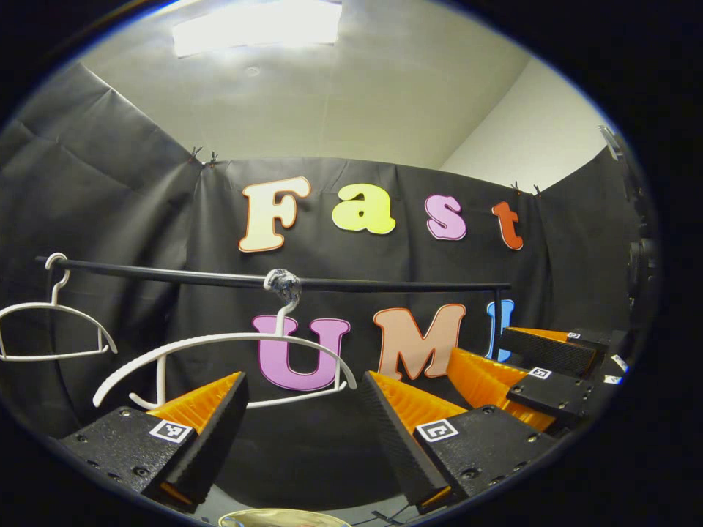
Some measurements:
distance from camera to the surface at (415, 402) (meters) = 0.108
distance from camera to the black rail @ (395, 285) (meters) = 0.314
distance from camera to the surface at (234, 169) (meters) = 0.838
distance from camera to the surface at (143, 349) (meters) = 0.454
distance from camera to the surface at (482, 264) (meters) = 0.873
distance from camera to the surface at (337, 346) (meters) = 0.617
